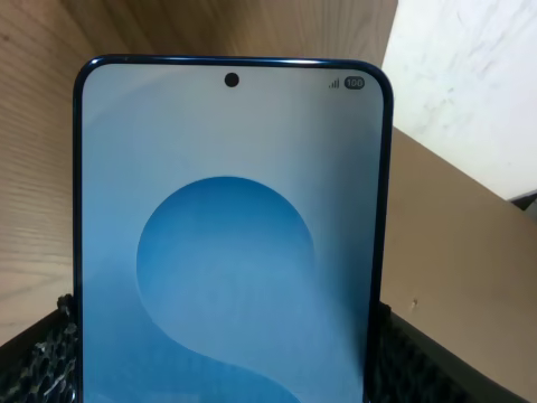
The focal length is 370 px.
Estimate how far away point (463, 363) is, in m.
0.07
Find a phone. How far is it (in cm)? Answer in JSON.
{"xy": [232, 158], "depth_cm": 8.8}
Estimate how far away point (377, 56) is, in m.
0.66
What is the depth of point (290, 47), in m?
0.39
